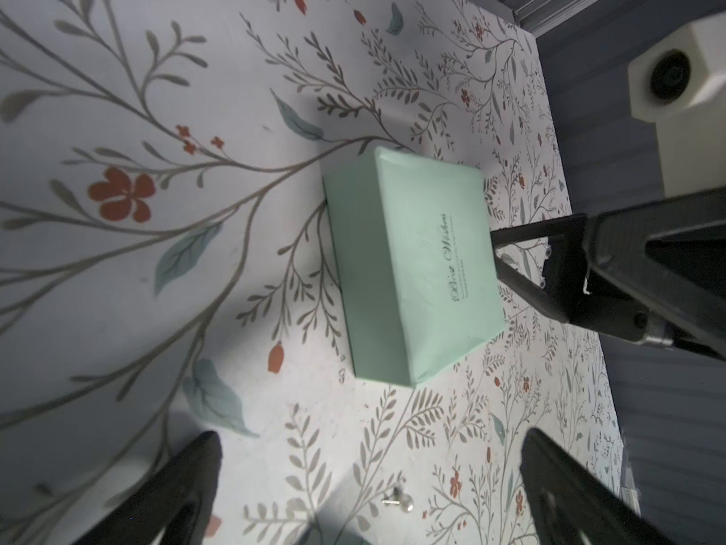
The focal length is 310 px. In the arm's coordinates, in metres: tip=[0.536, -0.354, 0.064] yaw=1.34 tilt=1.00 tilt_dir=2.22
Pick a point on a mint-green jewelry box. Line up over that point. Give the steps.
Mint-green jewelry box: at (414, 274)
Where the gripper would land: (301, 425)
Gap right in the image ≈ 0.025 m
Gap up in the image ≈ 0.055 m
Image right, in the arm's axes = (cos(yaw), sin(yaw)) = (cos(1.34), sin(1.34)) = (0.229, 0.973)
Image up, in the arm's axes = (-sin(yaw), cos(yaw)) = (-0.973, 0.229)
Move = gap right * image right + gap up * image up = 0.025 * (0.229, 0.973) + 0.055 * (-0.973, 0.229) = (-0.048, 0.037) m
Target = tip + move = (0.536, -0.354) + (-0.048, 0.037) = (0.488, -0.317) m
Distance to move = sqrt((-0.048)^2 + 0.037^2) = 0.061 m
Already lined up (within 0.02 m)? 0.061 >= 0.02, so no
